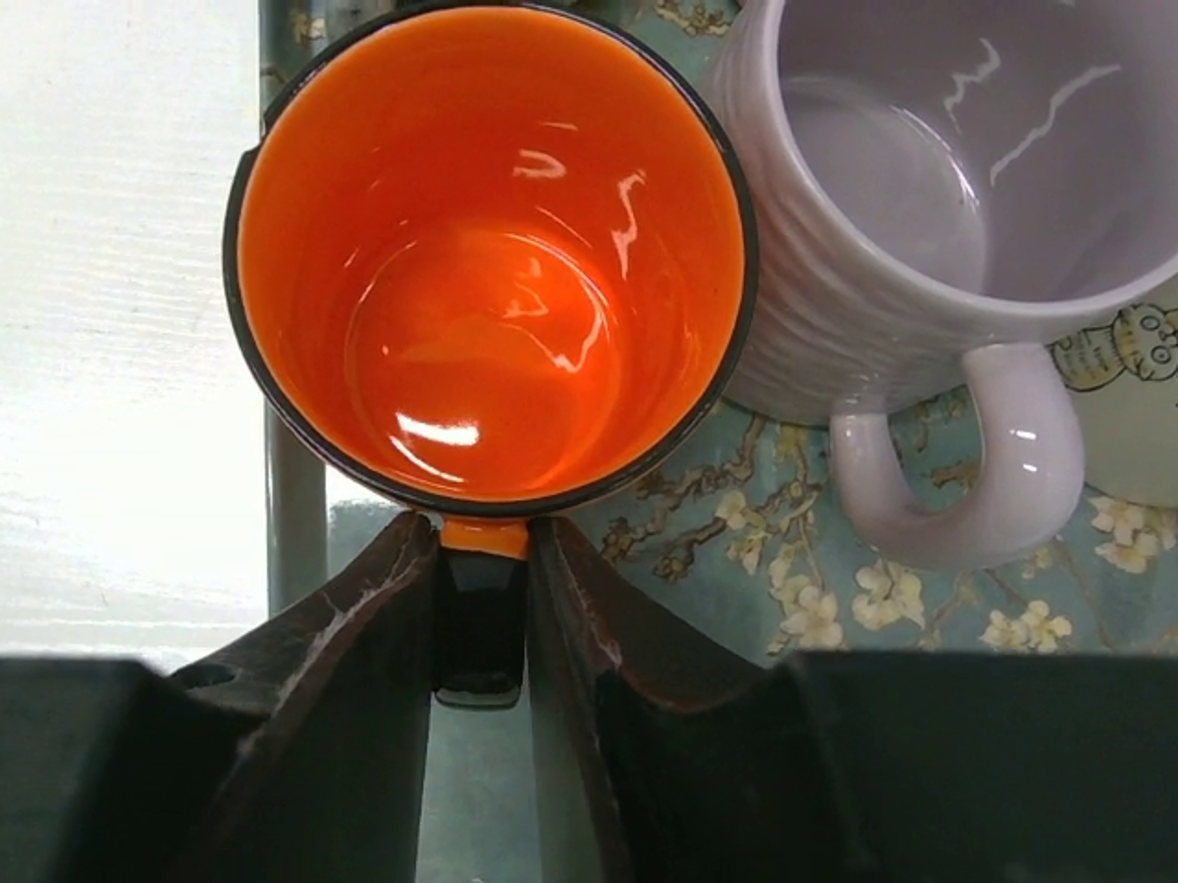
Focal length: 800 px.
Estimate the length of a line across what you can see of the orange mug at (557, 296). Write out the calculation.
Actual size ≈ 7.8 cm
Edges: (304, 441), (747, 188)
Size in pixels = √((747 - 304)² + (441 - 188)²) = 510 px
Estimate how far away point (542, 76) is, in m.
0.134
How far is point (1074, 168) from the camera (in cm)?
17.4
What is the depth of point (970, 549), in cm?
15.1
